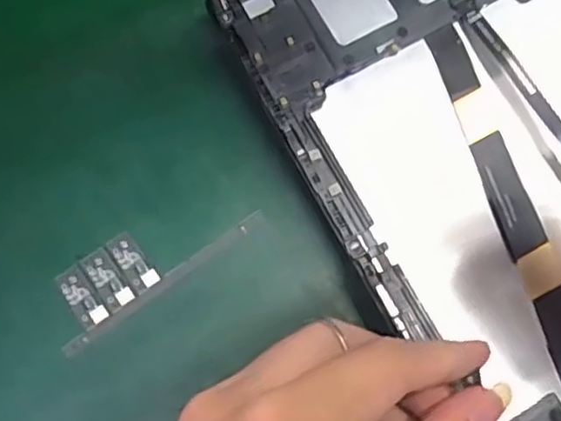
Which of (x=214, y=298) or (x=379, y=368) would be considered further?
(x=214, y=298)

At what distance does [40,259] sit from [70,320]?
29 mm

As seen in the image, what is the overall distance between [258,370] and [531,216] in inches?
4.77

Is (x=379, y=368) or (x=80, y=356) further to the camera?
(x=80, y=356)

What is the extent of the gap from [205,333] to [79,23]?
0.513 feet

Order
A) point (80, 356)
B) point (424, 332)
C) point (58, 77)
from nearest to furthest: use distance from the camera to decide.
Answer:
point (424, 332) < point (80, 356) < point (58, 77)

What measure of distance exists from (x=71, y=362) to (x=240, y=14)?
0.154m

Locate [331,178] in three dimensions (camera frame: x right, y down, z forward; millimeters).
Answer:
(19, -12, 253)

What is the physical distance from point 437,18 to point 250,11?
76 mm

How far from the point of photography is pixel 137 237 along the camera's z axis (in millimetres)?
277

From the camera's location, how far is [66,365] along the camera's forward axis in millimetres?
263

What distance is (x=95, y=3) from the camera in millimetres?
313

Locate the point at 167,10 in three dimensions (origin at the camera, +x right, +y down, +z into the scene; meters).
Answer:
(-0.052, -0.091, 0.307)

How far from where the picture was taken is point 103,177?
289 mm

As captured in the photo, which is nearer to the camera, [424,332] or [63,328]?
[424,332]

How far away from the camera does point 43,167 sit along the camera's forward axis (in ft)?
0.958

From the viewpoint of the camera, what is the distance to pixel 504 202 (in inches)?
9.76

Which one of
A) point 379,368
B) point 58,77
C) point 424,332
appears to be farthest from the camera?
point 58,77

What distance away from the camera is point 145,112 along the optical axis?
29.7 centimetres

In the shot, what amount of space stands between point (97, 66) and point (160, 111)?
1.47 inches

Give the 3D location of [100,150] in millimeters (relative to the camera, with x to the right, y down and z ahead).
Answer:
(-79, -26, 293)

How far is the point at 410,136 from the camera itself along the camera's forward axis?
27.4cm

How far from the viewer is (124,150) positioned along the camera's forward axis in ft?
0.961
